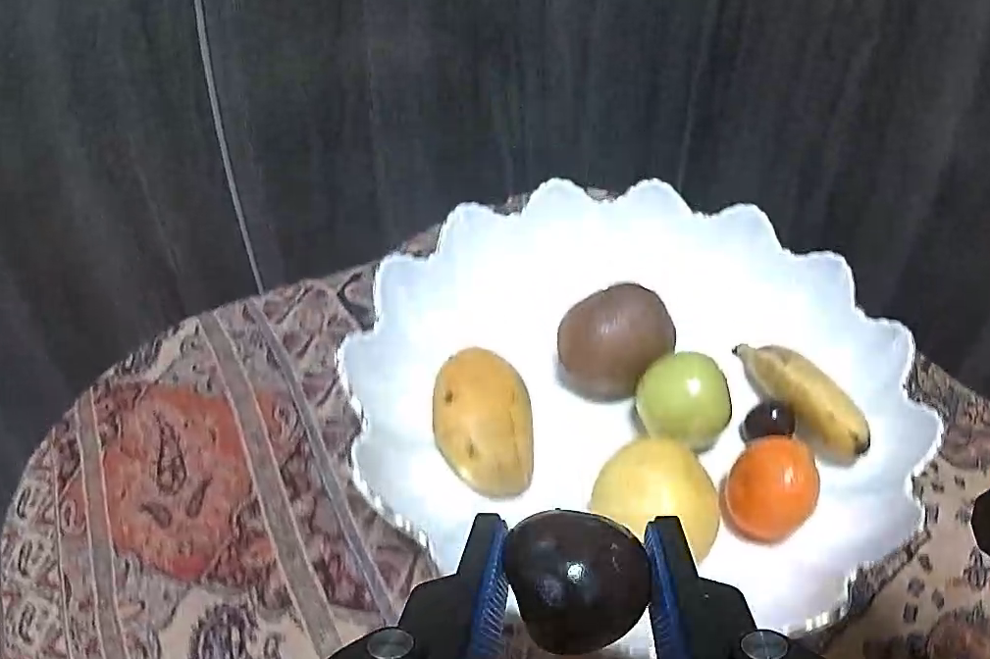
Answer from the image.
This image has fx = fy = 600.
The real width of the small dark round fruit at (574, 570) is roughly 0.025 m.
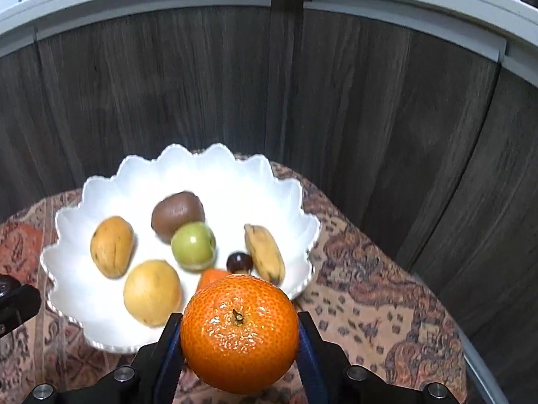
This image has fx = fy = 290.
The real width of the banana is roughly 0.027 m.
